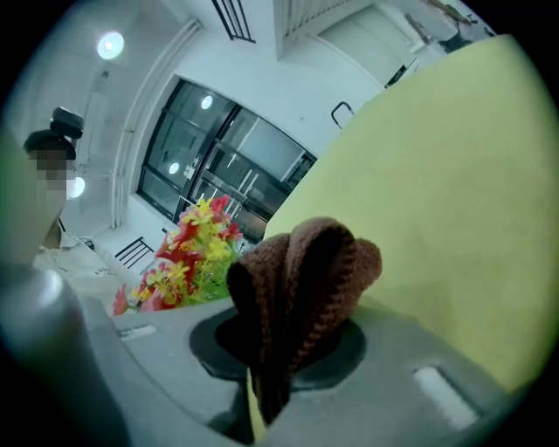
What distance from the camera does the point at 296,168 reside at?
2.803 meters

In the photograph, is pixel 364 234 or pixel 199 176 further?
pixel 199 176

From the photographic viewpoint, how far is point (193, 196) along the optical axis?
2.974 metres

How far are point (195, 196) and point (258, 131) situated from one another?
7.234ft

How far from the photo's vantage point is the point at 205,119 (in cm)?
226.8

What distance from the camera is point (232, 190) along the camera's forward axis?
2942 mm

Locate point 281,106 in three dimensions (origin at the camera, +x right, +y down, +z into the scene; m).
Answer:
(0.009, -2.269, 2.013)

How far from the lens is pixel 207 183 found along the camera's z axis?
2848 millimetres

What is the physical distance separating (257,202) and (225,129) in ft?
5.969

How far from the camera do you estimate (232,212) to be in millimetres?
3162

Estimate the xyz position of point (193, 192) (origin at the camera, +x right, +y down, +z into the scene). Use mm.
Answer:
(-2215, -817, 2926)

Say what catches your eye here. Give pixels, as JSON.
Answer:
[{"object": "flowers", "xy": [189, 248]}, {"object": "cloth", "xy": [300, 280]}]

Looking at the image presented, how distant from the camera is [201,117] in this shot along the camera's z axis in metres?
2.250

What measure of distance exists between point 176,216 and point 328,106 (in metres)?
4.513

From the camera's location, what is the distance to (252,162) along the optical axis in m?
2.691

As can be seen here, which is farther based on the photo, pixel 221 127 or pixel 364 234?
pixel 221 127

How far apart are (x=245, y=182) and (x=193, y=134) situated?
1756 mm
